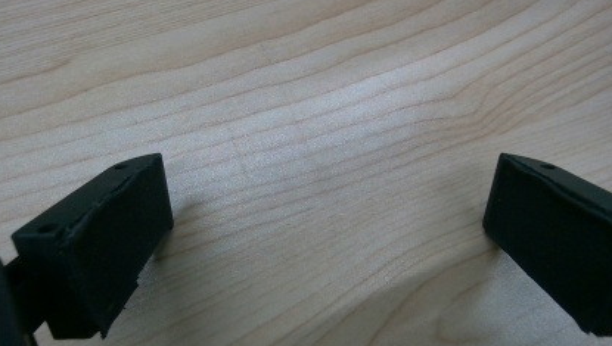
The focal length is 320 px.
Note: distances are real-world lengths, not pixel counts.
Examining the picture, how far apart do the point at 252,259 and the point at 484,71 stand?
0.350 ft

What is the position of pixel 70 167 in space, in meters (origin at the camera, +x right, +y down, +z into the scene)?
(-0.075, -0.002, 0.101)

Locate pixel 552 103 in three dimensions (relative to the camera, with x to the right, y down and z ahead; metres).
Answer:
(0.088, -0.025, 0.114)

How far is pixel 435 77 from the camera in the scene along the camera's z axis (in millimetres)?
117

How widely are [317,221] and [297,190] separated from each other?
0.46 inches

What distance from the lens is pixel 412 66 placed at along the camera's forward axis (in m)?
0.119

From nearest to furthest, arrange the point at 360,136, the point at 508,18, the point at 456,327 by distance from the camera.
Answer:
the point at 456,327 < the point at 360,136 < the point at 508,18

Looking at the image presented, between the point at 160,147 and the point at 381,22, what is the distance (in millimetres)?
96

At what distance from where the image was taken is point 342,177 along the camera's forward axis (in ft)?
0.333

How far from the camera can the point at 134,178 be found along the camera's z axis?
0.071 m

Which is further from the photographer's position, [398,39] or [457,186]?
[398,39]

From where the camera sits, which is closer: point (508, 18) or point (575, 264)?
point (575, 264)

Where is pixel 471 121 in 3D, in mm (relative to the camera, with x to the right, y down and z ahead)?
(57, -18, 110)

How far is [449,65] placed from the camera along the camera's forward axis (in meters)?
0.120

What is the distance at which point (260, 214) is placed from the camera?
0.317 feet

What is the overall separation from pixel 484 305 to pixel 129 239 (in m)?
0.092

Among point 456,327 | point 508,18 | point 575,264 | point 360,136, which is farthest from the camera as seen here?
point 508,18

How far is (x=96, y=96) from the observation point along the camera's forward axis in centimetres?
11.1

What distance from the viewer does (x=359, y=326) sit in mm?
85

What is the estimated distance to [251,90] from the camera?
114mm

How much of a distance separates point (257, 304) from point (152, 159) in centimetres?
4.7

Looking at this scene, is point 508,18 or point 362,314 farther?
point 508,18

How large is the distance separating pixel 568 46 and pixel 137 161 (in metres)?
0.159
